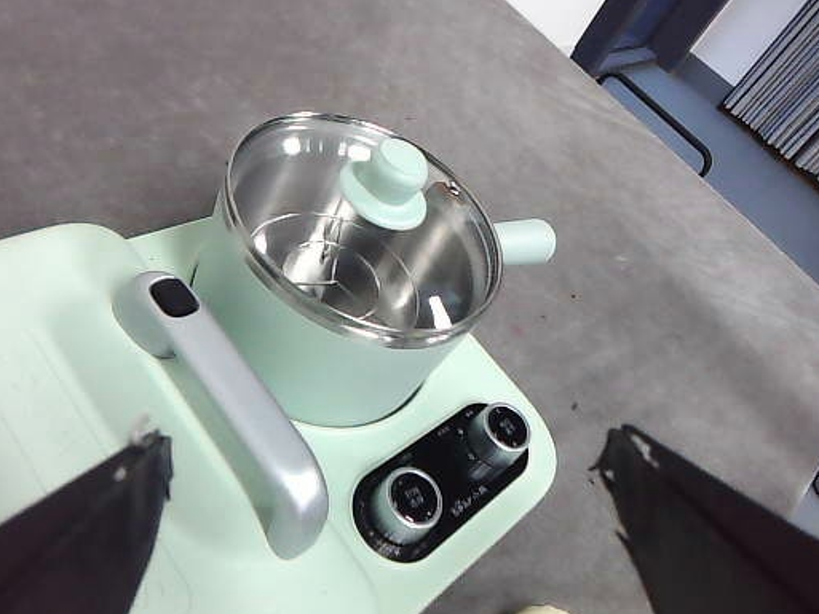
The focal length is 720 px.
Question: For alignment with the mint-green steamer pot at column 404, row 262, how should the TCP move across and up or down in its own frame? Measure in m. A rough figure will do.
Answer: 0.01 meters right, then 0.07 meters down

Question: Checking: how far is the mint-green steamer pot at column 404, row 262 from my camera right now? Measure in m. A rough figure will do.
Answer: around 0.41 meters

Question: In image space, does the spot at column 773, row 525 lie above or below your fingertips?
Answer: below

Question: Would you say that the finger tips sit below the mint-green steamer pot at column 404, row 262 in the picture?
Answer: yes

